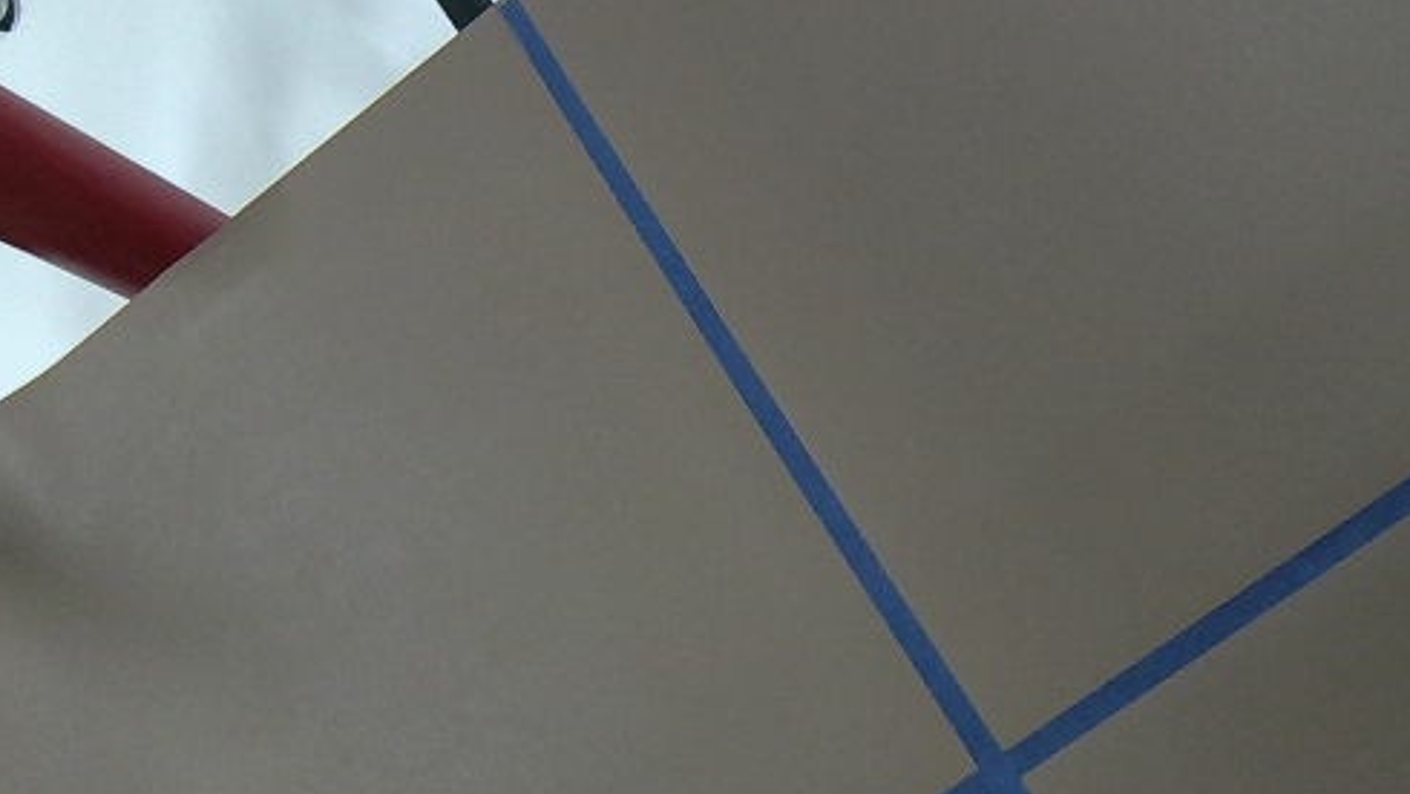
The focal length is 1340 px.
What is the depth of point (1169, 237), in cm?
46.7
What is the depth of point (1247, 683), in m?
0.427
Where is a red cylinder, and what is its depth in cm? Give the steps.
Pixel: (33, 182)
Opposite edges: (24, 247), (88, 135)
Size in pixels = sqrt((88 - 24)^2 + (247 - 135)^2) = 129 px
True size: about 5.9 cm
Depth = focal length * true size / size in pixels = 1340 * 5.9 / 129 = 61.3 cm
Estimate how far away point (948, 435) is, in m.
0.476
